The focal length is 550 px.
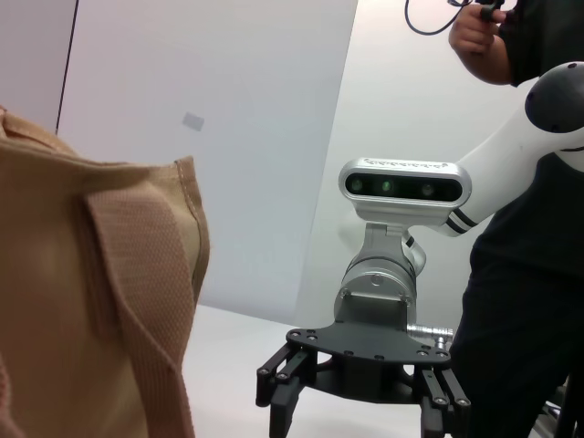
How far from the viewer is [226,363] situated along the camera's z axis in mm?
640

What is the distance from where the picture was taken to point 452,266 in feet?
5.74

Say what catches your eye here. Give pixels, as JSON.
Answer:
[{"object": "person", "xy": [525, 229]}]

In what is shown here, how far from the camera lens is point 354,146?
1.71 meters

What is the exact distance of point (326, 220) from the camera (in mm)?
1603

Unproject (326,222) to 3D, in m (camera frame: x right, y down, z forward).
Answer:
(0.117, 0.002, 1.603)

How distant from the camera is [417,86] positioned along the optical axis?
5.522 feet

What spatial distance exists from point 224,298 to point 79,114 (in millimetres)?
350

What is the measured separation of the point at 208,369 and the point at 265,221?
0.979 ft

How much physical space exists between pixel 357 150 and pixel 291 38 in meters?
0.92

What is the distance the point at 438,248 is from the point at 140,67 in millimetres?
1191

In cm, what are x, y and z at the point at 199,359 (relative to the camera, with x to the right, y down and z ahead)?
(-9.8, 15.8, 63.6)

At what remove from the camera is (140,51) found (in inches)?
32.08

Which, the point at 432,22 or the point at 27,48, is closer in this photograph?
the point at 27,48

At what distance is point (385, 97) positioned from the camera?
1.69 metres

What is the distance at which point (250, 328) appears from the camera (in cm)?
78.3

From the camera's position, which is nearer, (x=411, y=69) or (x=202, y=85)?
(x=202, y=85)

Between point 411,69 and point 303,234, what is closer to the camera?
point 303,234
